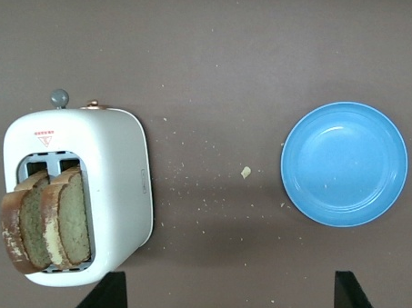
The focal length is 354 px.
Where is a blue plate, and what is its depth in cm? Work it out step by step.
Pixel: (343, 163)
Edges: (299, 210), (390, 119)
Size in pixels = √((390 − 299)² + (210 − 119)²) = 129 px
Real size ≈ 20.1 cm
Distance from the camera = focal length × real size ÷ size in pixels = 354 × 20.1 ÷ 129 = 55.2 cm
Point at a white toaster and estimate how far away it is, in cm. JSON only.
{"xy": [119, 187], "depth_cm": 45.4}
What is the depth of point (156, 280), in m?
0.599
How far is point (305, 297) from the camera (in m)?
0.594
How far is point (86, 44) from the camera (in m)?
0.571
